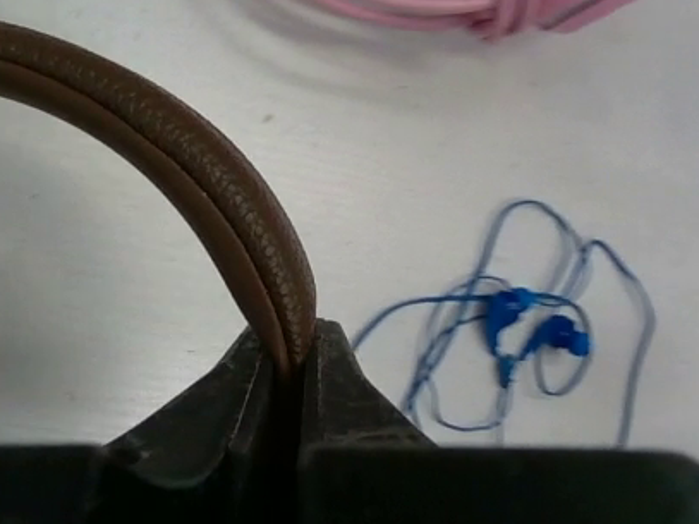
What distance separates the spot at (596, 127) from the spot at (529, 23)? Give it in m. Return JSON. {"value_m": 0.114}
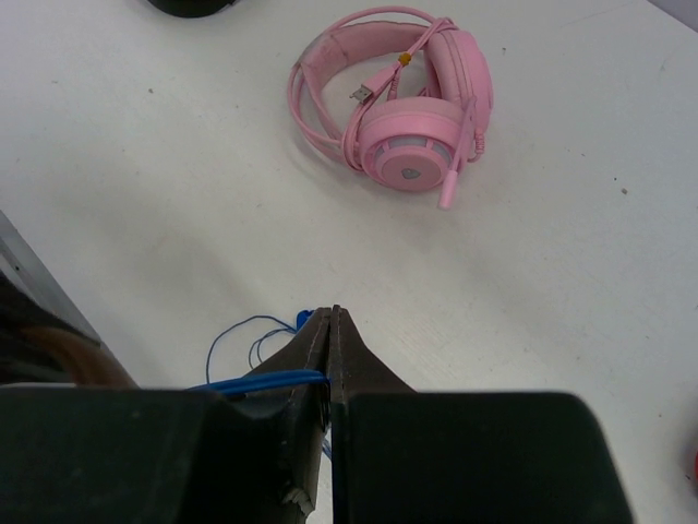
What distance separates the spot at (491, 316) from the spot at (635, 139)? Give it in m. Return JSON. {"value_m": 0.252}
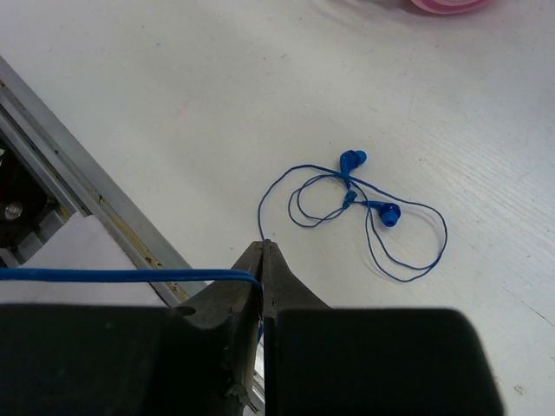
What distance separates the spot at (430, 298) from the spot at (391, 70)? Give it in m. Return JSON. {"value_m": 0.199}
